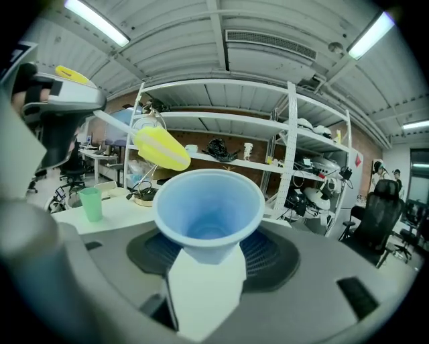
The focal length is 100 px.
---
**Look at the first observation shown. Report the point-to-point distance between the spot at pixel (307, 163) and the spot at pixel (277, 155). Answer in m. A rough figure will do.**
around 0.6 metres

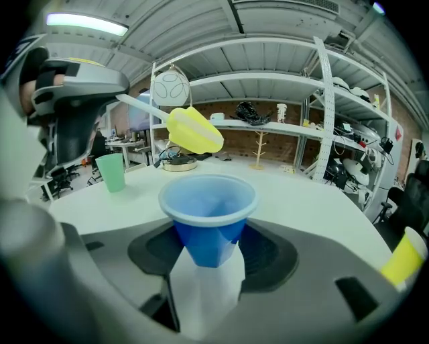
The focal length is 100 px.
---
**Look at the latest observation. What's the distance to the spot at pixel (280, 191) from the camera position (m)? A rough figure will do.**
around 0.3 metres

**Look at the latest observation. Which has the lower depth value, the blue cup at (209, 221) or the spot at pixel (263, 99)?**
the blue cup at (209, 221)

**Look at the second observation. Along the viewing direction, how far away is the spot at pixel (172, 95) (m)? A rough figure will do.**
around 0.3 metres

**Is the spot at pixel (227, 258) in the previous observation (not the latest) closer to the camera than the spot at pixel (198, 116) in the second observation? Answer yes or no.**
no

